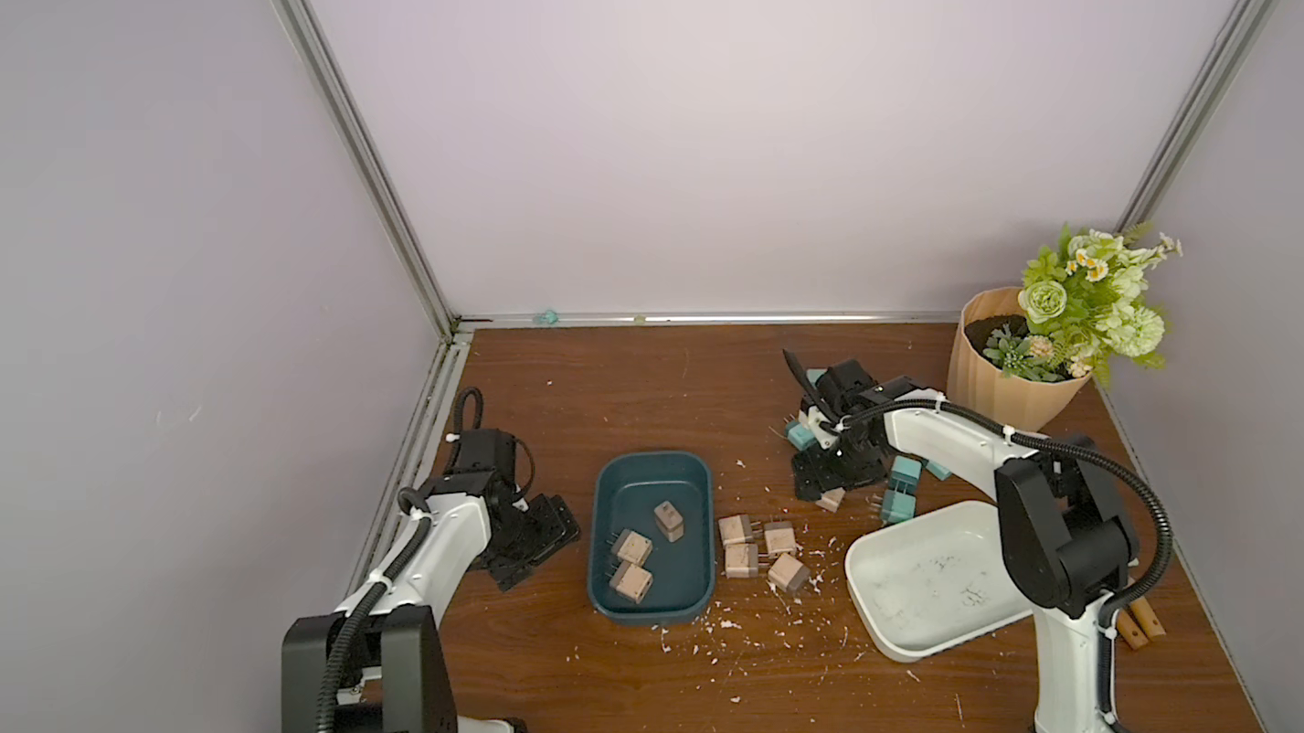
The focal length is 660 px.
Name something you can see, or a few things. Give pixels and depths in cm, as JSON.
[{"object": "pink plug held", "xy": [631, 545], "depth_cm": 91.6}, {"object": "dark teal storage tray", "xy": [630, 487], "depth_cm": 99.5}, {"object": "green artificial flower plant", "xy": [1081, 301], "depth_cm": 87.1}]
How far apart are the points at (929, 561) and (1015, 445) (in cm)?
39.3
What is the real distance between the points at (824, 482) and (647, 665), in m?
0.328
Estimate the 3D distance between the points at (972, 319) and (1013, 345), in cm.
14.5
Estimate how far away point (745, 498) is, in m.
0.998
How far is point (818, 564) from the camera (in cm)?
92.8
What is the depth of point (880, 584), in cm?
90.5
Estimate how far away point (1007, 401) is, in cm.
93.9
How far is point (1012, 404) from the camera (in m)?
0.942
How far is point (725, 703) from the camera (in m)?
0.816
